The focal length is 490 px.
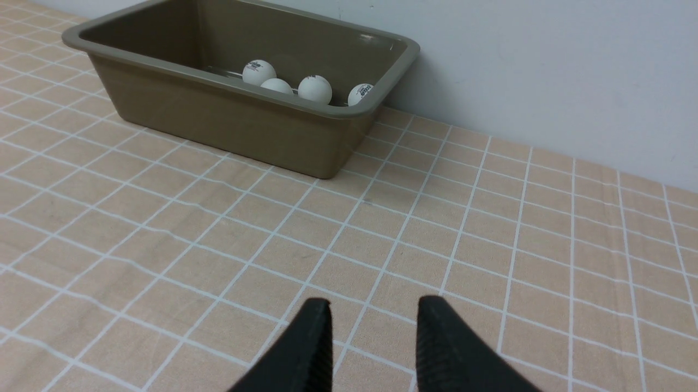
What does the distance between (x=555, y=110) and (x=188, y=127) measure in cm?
39.3

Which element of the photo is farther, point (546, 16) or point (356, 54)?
point (356, 54)

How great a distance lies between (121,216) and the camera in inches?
15.97

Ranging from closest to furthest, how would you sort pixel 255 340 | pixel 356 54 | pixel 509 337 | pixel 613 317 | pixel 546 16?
pixel 255 340, pixel 509 337, pixel 613 317, pixel 546 16, pixel 356 54

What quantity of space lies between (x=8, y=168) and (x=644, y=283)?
1.821 ft

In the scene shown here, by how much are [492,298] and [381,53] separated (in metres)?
0.320

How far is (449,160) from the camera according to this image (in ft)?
1.758

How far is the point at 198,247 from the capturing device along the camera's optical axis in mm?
388

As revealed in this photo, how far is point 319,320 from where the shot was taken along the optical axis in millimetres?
102

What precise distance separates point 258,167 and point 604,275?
1.064 feet

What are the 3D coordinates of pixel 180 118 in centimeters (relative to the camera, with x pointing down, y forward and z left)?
(-8.4, 48.2, 17.4)

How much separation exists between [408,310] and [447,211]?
13.2 centimetres

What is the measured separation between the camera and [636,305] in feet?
1.279

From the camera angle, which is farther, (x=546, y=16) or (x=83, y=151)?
(x=546, y=16)

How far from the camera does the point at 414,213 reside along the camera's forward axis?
45.4 cm

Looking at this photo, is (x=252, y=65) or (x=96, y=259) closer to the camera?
(x=96, y=259)

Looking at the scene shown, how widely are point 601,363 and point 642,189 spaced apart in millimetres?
268

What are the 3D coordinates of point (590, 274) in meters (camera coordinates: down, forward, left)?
(0.058, 0.413, -0.192)

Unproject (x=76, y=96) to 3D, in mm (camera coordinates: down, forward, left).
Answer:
(-121, 551, 315)

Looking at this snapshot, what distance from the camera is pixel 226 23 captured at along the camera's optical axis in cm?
61.3

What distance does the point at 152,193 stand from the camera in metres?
0.433

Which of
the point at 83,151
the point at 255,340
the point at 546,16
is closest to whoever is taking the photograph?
the point at 255,340

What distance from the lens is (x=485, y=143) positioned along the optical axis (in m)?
0.575
